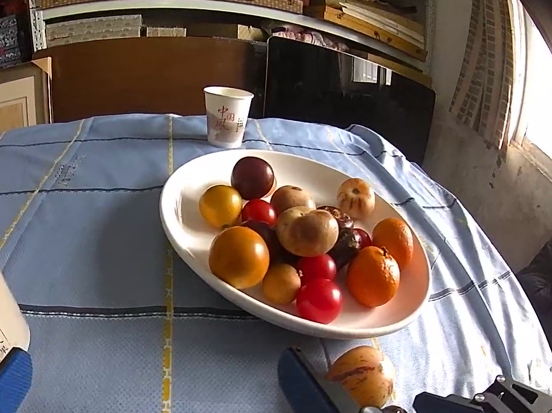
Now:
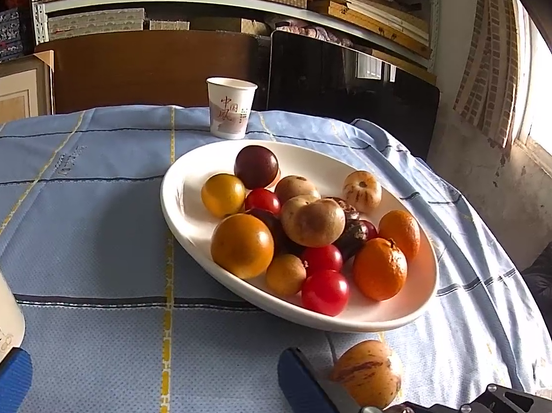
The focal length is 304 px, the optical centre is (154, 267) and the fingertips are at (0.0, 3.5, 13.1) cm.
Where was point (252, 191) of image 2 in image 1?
[248, 201]
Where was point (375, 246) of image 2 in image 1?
[368, 254]
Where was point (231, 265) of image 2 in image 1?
[228, 276]
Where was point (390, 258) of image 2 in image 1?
[383, 266]
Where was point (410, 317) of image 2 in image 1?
[403, 323]
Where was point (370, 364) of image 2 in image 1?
[362, 369]
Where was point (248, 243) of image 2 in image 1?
[244, 254]
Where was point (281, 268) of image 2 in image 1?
[277, 278]
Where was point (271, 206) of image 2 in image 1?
[267, 216]
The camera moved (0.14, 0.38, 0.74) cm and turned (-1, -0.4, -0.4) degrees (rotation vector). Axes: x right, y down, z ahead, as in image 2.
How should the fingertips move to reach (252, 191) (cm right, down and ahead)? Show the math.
In image 1: (248, 201)
Lens distortion: small
With the camera's turn undone = (248, 201) rotated by (1, 0.4, 0.4) degrees = (251, 196)
Parallax in y = 196 − 191 = 5 px, too small to triangulate
Depth ≈ 23.6 cm
Right of the camera ≈ 8.1 cm
Down from the camera ≈ -6.3 cm
Offset = (right, down, depth) − fingertips = (8.1, -6.3, 23.6) − (0.0, 3.5, 13.1) = (8.1, -9.8, 10.5) cm
Would the fingertips close on that exact spot? no
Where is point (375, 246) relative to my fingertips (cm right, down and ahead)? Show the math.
In image 1: (368, 254)
Lens distortion: too large to triangulate
Depth ≈ 17.1 cm
Right of the camera ≈ 15.5 cm
Down from the camera ≈ -1.5 cm
Offset = (right, down, depth) − fingertips = (15.5, -1.5, 17.1) − (0.0, 3.5, 13.1) = (15.5, -5.0, 4.0) cm
Would the fingertips close on that exact spot? no
